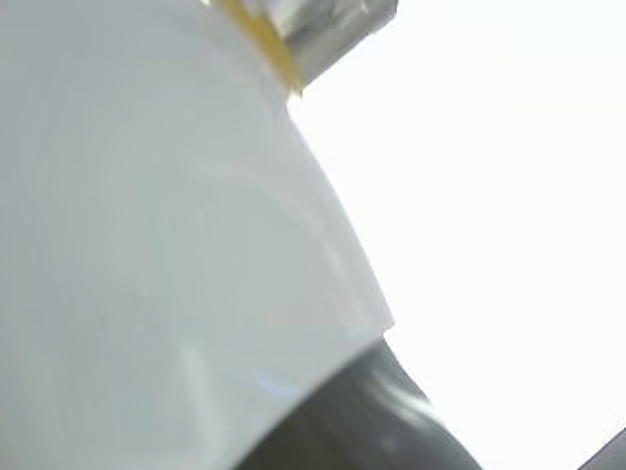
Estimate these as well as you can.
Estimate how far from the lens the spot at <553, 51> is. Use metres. Approximately 0.383 m
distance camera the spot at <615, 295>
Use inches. Approximately 21.5 in
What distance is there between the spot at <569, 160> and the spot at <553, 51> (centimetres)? Approximately 8.8 cm
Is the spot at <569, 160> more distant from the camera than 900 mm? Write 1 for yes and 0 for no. 0
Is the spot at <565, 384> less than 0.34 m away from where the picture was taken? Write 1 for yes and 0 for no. 0
